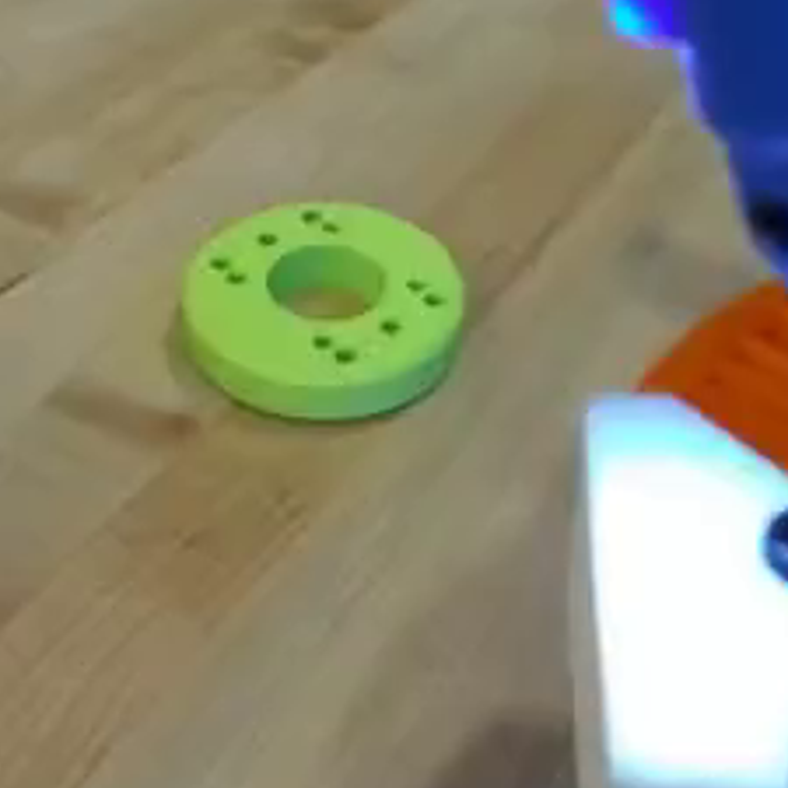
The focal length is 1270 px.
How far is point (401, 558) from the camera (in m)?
0.347
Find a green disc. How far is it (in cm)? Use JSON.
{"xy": [316, 285], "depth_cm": 42.0}
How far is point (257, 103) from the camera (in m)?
0.515
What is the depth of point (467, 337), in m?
0.420
